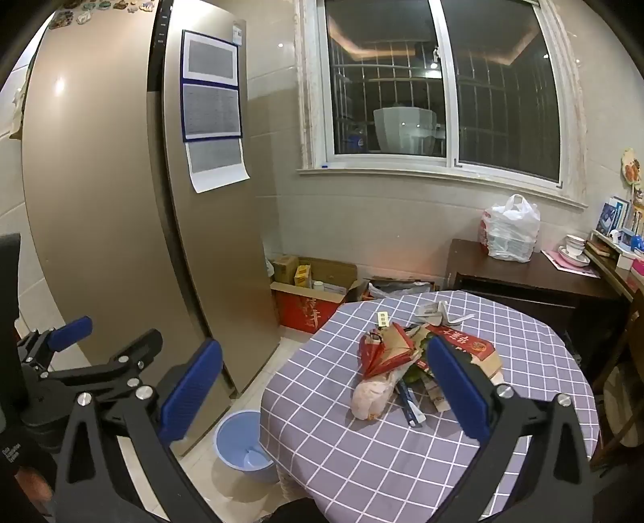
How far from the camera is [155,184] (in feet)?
1.918

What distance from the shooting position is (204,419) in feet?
2.680

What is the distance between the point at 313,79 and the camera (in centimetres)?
103.8

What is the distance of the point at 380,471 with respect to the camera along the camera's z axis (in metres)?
0.215

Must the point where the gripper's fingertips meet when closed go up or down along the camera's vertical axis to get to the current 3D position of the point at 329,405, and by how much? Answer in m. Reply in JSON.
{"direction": "down", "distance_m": 0.156}

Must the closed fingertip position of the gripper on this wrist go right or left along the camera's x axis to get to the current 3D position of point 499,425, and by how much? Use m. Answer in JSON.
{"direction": "right", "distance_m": 0.050}

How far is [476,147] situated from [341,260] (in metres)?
0.980

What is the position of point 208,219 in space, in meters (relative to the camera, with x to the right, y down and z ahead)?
(-0.401, -0.173, 0.782)

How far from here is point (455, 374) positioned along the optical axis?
7.9 centimetres

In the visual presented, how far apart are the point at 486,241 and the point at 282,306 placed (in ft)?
3.720

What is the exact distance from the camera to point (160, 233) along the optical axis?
60.9 centimetres

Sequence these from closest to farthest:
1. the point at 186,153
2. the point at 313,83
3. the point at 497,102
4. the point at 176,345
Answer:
the point at 186,153 → the point at 176,345 → the point at 497,102 → the point at 313,83

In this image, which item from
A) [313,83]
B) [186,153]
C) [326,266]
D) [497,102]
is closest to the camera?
[186,153]

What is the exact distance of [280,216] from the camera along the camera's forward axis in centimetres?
146.6

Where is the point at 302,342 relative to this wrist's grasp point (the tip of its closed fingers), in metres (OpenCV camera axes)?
(-0.128, 0.388, 1.271)

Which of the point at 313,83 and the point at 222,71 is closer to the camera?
the point at 222,71

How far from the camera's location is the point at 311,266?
59.30 inches

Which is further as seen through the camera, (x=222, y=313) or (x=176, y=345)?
(x=222, y=313)

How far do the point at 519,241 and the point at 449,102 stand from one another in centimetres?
72.7

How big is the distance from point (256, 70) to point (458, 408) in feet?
5.429

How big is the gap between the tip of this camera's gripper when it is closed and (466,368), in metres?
0.074

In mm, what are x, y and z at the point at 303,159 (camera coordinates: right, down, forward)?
(-112, -586, 1232)

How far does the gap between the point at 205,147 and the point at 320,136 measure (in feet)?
2.316

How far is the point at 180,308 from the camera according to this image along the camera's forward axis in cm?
71.2

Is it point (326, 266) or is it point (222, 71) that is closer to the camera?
point (222, 71)

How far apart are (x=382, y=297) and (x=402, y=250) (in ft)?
0.935

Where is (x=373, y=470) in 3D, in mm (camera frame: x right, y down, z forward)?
(58, 237, 217)
